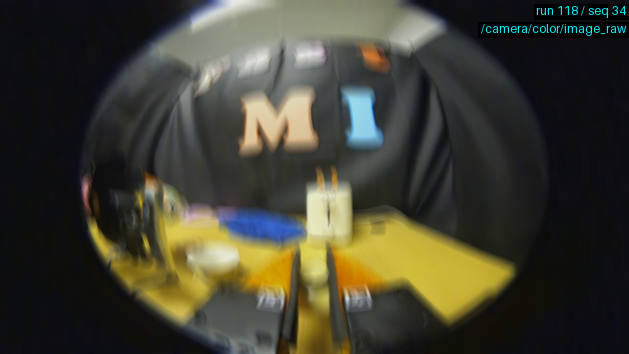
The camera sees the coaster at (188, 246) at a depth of 0.29 meters.
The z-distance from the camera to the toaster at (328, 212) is 0.42 meters.
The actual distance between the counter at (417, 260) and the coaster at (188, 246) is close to 0.57 meters.
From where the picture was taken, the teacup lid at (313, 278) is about 0.11 meters away.
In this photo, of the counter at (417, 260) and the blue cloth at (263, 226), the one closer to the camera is the counter.
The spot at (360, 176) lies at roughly 0.69 meters from the camera.
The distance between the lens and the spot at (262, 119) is 0.70 meters.
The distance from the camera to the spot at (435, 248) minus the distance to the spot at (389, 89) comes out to -0.37 meters.
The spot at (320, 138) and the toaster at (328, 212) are 0.42 meters apart.
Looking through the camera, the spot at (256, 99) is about 0.70 meters away.
